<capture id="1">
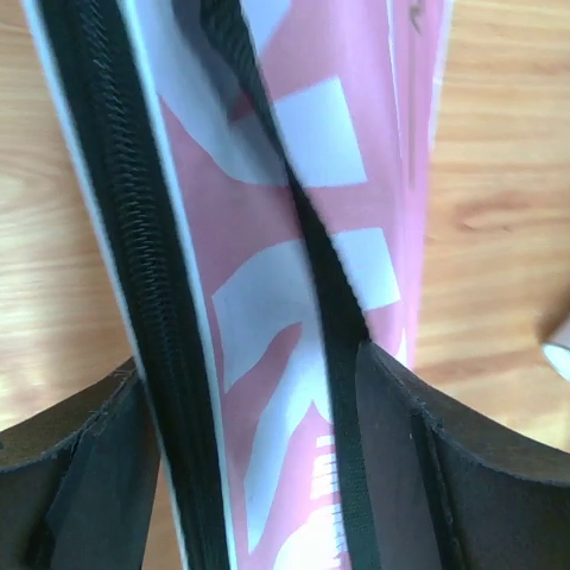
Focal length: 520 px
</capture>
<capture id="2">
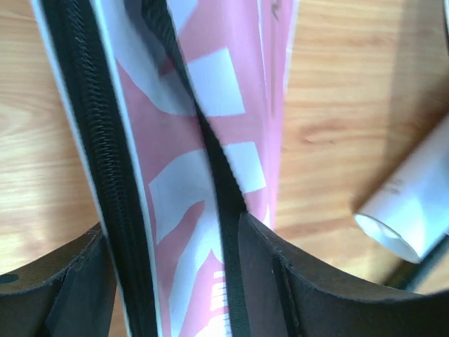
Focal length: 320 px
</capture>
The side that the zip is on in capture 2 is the left.
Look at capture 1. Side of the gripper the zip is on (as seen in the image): left
